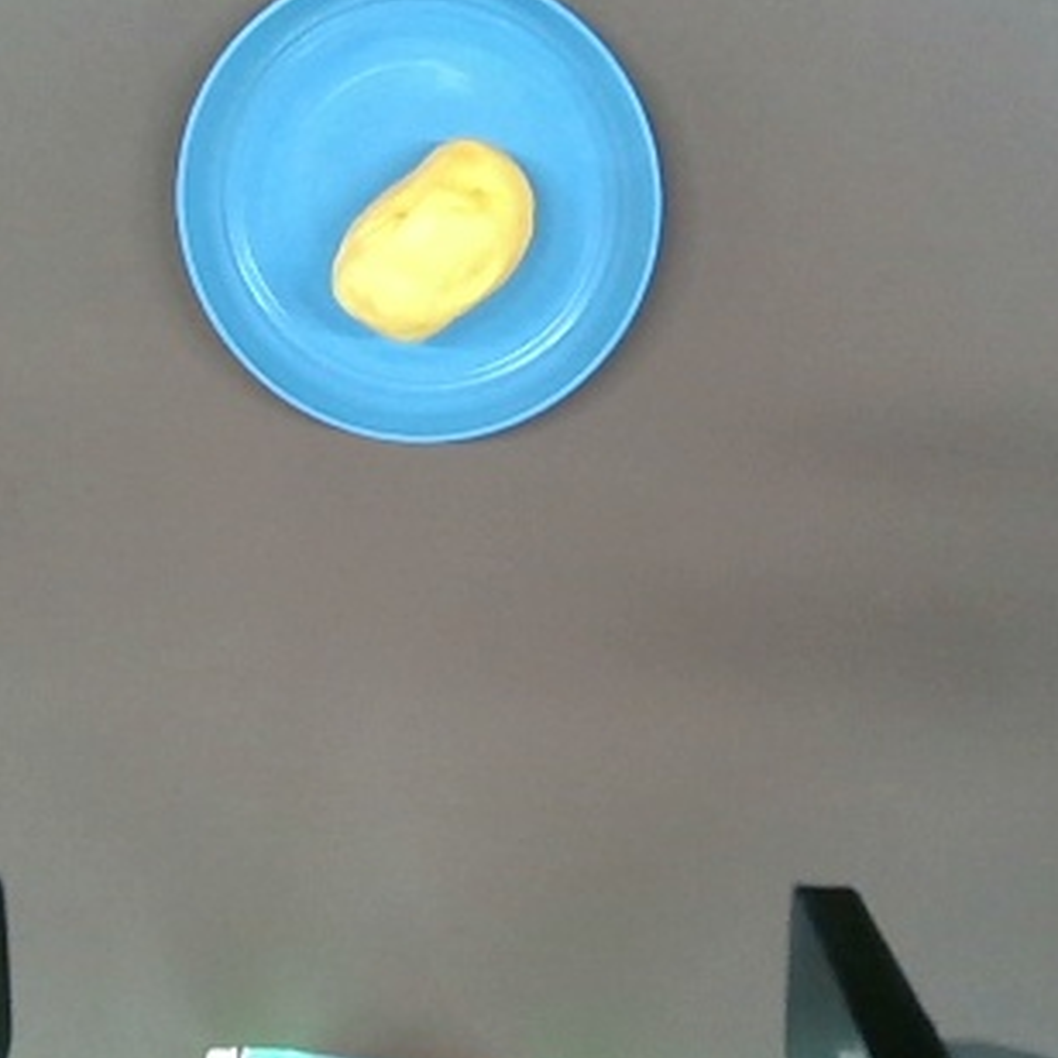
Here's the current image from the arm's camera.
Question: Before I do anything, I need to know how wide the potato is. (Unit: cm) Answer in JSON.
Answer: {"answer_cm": 5.7}

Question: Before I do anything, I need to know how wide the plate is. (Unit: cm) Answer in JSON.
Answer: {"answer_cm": 19.9}

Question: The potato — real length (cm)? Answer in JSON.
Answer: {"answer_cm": 8.8}

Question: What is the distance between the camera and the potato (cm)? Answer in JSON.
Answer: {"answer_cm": 52.1}

